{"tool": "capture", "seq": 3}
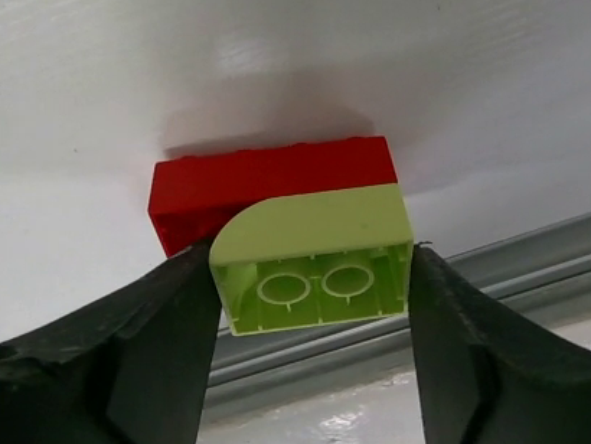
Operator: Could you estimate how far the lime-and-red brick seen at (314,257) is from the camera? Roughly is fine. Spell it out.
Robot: one hundred thirty-eight millimetres
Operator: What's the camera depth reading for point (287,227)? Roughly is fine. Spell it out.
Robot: one hundred thirty-six millimetres
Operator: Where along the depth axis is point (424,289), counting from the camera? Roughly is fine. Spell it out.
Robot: one hundred nineteen millimetres
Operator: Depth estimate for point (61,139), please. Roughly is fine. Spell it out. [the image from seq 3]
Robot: one hundred fifty-five millimetres
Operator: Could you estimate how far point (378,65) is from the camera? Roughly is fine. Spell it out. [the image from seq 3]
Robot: one hundred forty-four millimetres
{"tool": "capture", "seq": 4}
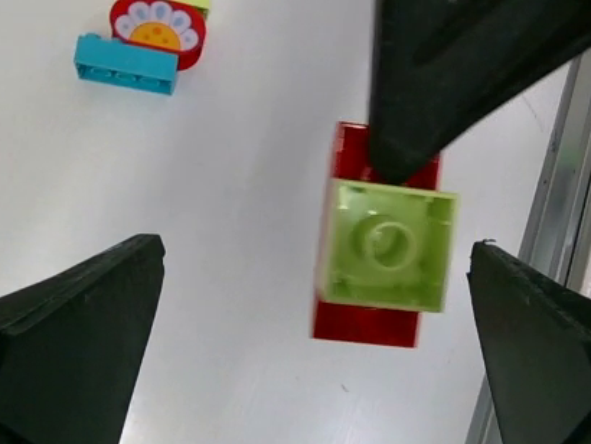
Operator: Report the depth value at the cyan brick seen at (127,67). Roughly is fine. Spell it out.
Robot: three hundred seventy-five millimetres
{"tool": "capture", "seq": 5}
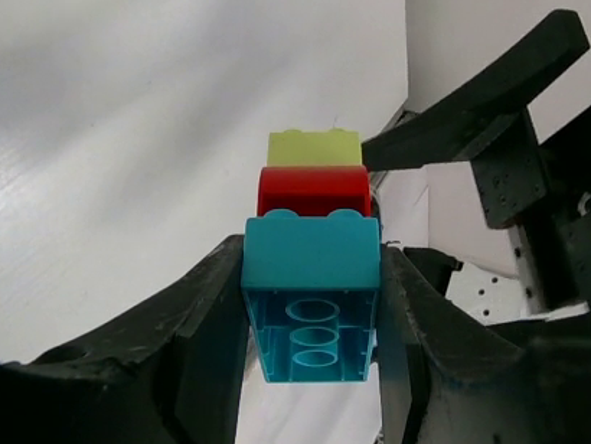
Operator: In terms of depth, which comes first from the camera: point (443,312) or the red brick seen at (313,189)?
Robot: point (443,312)
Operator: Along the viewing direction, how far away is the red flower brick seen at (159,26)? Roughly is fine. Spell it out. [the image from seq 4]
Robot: three hundred eighty-three millimetres
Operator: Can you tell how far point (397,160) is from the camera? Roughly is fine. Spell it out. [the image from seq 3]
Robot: one hundred sixty-nine millimetres
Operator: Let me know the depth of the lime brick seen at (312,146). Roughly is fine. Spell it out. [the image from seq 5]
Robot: one hundred sixty-one millimetres
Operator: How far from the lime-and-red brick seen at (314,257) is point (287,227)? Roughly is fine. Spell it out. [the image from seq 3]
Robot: ten millimetres
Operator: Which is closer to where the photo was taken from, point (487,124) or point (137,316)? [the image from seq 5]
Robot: point (137,316)
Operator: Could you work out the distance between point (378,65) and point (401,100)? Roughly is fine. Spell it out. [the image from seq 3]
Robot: fourteen millimetres
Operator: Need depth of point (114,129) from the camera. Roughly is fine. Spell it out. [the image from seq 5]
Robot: three hundred fifty-five millimetres
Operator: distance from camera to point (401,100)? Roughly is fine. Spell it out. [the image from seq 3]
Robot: one hundred fifty-two millimetres
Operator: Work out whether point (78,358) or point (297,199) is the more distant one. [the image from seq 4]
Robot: point (297,199)
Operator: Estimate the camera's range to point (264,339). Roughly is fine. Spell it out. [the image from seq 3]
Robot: two hundred fifty-seven millimetres
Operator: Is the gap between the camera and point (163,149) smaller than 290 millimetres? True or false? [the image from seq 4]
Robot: false
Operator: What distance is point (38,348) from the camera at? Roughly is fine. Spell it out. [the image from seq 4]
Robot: ninety-three millimetres
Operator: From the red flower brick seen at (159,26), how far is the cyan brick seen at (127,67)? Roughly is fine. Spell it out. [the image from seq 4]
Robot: thirty-six millimetres
